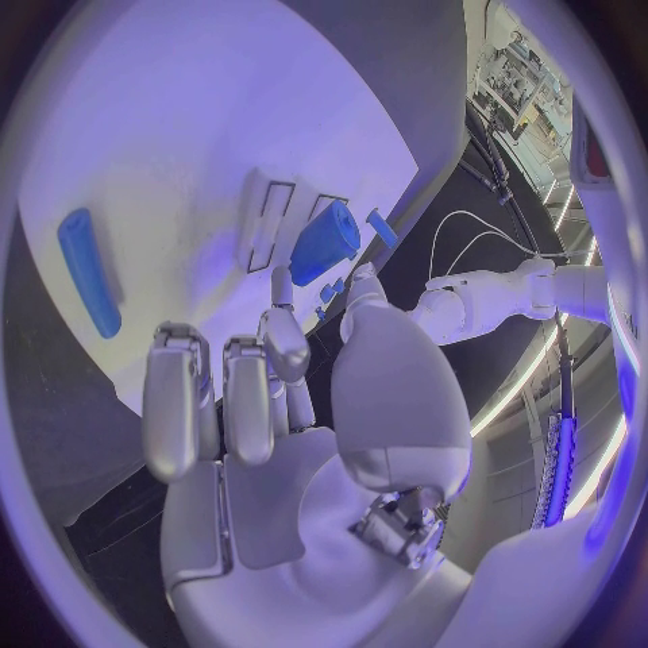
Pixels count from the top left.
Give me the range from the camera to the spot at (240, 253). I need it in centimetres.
around 11cm
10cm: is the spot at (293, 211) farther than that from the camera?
yep
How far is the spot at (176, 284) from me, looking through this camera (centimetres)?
around 9cm
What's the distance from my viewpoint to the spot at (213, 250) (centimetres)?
around 10cm
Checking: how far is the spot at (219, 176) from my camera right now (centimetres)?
around 7cm
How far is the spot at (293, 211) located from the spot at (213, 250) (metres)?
around 0.06m
